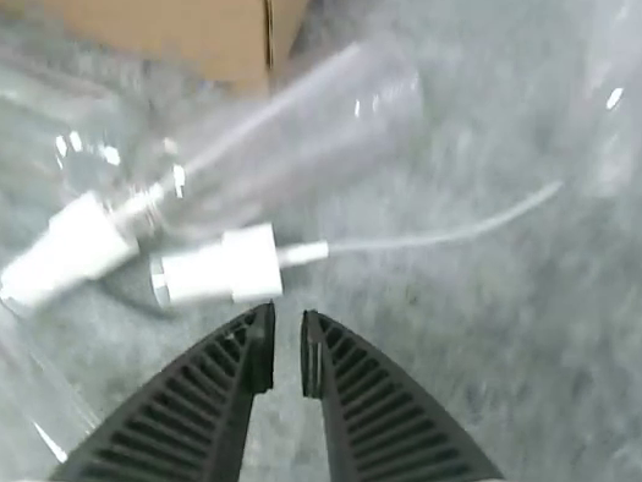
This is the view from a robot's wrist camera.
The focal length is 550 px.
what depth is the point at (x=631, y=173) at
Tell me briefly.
Approximately 0.211 m.
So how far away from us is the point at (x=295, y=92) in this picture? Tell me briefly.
Its depth is about 0.218 m.
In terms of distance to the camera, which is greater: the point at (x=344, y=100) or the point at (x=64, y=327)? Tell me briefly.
That would be the point at (x=344, y=100).
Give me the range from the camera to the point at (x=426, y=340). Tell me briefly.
0.190 m.
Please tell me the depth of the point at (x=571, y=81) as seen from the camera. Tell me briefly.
Approximately 0.223 m.
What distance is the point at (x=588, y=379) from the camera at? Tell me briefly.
0.187 m, roughly.
